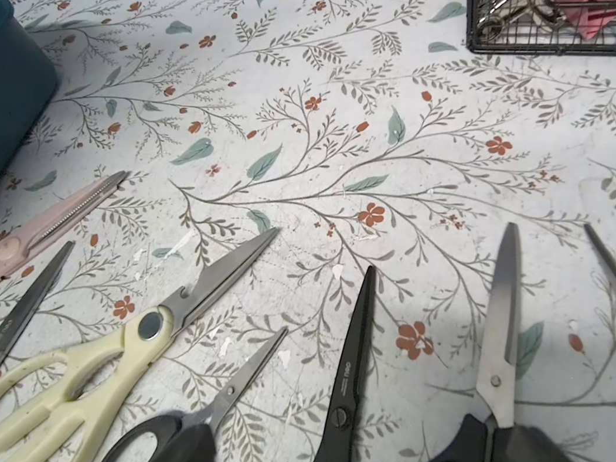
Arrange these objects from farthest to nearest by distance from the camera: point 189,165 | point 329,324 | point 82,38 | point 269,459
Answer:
point 82,38 > point 189,165 > point 329,324 > point 269,459

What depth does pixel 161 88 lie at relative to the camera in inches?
14.49

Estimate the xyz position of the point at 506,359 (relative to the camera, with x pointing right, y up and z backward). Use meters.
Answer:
(0.095, -0.057, -0.177)

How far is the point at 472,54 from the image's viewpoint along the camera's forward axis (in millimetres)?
277

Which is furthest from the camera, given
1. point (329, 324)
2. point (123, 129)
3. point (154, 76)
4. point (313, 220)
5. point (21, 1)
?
point (21, 1)

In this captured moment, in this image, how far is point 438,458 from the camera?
0.553ft

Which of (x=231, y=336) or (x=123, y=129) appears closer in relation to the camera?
(x=231, y=336)

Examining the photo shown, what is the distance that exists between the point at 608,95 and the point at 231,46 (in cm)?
30.5

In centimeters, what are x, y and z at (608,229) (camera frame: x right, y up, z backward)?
(16.2, 0.1, -19.1)

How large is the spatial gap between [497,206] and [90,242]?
27.8 centimetres

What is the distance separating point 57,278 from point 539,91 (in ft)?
1.149

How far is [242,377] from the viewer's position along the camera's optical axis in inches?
8.71

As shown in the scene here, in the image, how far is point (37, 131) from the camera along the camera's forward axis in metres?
0.389

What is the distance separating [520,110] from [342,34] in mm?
164

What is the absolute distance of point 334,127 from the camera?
28.6cm

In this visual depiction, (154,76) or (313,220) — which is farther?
(154,76)

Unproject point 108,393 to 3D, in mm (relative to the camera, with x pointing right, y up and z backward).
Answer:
(-107, -83, -236)

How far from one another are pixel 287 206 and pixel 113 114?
200 millimetres

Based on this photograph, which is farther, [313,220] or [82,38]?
[82,38]

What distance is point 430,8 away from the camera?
0.314 metres

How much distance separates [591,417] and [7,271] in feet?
1.213

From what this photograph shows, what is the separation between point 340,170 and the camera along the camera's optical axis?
26.6 centimetres

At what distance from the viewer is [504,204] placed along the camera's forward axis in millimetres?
217
